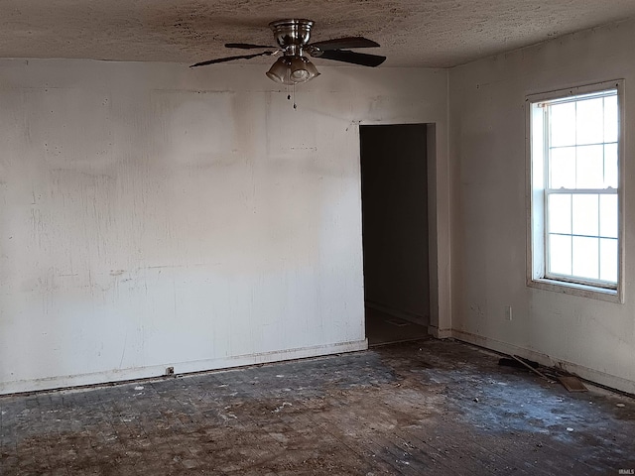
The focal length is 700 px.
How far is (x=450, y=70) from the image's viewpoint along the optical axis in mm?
6938

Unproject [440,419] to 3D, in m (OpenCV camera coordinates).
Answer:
(0.83, 1.23, 4.71)

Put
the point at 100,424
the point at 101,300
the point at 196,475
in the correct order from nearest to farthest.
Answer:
1. the point at 196,475
2. the point at 100,424
3. the point at 101,300

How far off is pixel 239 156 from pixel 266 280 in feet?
3.77

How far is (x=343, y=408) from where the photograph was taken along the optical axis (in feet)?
16.5

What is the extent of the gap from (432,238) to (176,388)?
3.01m

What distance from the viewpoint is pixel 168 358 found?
238 inches

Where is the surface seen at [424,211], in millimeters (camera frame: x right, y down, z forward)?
(1165, -287, 7598)

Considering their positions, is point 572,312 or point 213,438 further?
point 572,312

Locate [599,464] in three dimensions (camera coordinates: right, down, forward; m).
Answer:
(1.58, 1.27, 3.89)

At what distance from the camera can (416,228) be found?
780 cm

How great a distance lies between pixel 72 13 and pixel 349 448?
3.14 metres

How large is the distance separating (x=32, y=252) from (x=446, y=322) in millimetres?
4010

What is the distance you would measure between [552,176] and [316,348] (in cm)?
263

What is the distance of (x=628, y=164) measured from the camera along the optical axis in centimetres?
498

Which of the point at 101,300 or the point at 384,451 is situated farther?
the point at 101,300

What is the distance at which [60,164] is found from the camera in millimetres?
5648

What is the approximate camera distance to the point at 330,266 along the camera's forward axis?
6617 millimetres

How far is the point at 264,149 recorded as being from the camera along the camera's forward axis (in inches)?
248

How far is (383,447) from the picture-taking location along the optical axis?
4.25 metres

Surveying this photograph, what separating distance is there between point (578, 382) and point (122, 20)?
13.7 ft

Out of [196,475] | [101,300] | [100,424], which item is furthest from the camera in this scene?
[101,300]

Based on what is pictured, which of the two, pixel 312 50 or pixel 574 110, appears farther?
pixel 574 110
